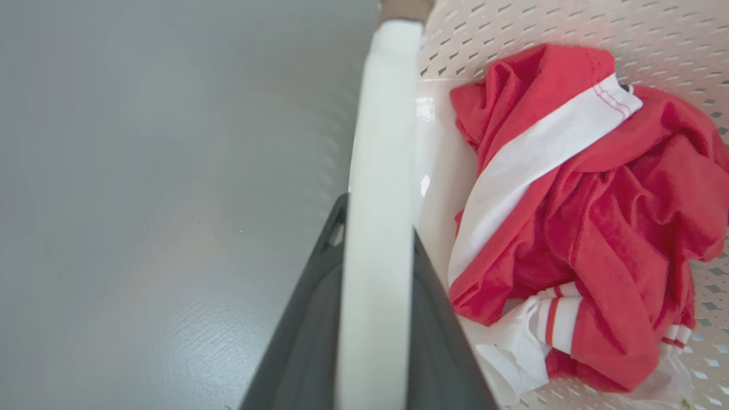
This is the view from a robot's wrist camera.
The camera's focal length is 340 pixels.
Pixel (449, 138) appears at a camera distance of twenty centimetres.
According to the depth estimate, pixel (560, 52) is sixteen centimetres from the camera.
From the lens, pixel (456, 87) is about twenty centimetres away.
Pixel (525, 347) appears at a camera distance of seventeen centimetres.
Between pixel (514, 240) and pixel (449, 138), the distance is seven centimetres.
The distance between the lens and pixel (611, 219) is sixteen centimetres.
